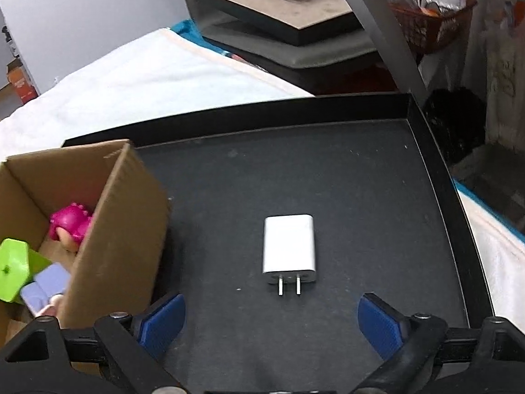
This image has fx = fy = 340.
Q: Determine whether the white charger is wider than 6 centimeters.
A: no
Q: Give me the depth of the black tray. Use cm. Reply in plain English.
A: The scene depth at the black tray is 30 centimeters.
Q: Camera-to-white charger range? Use cm. Reply in plain English.
A: From the viewpoint of this photo, the white charger is 24 centimeters away.
